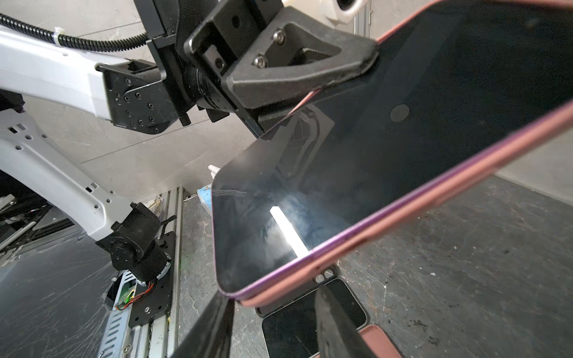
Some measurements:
Out of point 66,71 and point 425,288, the one further from the camera is point 425,288.
The depth at point 414,86 is 8.0 centimetres.
Point 228,294 and point 66,71 are 25.9 centimetres apart.
Taking depth into account, point 350,80 and point 425,288 are 34.4 centimetres apart.
The nearer to the camera, of point 228,294 and point 345,41, is point 228,294.
A straight line from point 345,41 to point 414,86 would be 4.6 centimetres long.
The distance from the camera to point 494,13 comes out to 7.3 centimetres.
